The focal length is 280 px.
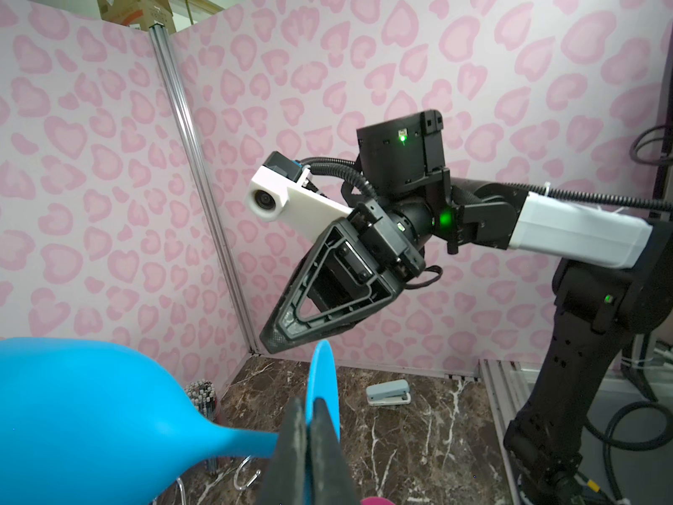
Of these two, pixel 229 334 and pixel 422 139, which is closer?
pixel 422 139

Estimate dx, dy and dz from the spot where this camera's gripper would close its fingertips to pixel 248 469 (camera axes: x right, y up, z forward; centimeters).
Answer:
(-18.9, -40.5, 52.5)

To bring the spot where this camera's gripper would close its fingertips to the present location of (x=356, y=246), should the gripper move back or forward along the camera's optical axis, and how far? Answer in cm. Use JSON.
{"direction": "forward", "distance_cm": 11.3}

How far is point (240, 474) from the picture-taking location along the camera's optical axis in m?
0.609

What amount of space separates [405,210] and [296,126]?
1.799ft

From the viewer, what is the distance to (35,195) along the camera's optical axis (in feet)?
1.478

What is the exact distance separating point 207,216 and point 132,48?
430mm

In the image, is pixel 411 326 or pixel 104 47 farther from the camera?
pixel 411 326

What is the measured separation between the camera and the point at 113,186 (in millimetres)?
582

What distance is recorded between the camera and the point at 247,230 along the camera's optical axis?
866mm

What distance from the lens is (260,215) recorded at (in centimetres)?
23.2

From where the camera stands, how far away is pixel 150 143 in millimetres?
674

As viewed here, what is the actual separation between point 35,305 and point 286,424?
634 millimetres

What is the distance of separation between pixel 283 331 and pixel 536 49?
2.271 ft

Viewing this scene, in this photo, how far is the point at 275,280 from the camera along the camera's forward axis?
2.991 feet

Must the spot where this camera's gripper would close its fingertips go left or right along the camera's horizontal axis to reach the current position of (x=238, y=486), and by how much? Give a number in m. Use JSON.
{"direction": "left", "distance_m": 0.201}

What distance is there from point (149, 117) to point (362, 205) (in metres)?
0.743

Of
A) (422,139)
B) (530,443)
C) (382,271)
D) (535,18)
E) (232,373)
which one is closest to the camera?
(382,271)

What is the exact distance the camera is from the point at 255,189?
0.218 meters

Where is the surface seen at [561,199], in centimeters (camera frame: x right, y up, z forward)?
(23.6, 5.3, 33.0)

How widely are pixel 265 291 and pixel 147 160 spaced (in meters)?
0.495

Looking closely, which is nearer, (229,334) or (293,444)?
(293,444)

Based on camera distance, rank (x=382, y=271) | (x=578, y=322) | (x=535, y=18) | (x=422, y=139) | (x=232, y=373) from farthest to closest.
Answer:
(x=232, y=373) → (x=535, y=18) → (x=578, y=322) → (x=422, y=139) → (x=382, y=271)

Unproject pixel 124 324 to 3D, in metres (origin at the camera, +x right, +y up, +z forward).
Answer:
(-0.480, -0.151, 0.588)

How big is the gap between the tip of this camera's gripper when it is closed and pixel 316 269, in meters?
0.107

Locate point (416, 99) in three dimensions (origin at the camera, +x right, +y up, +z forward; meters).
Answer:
(0.171, 0.316, 0.647)

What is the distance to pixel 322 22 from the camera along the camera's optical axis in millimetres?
632
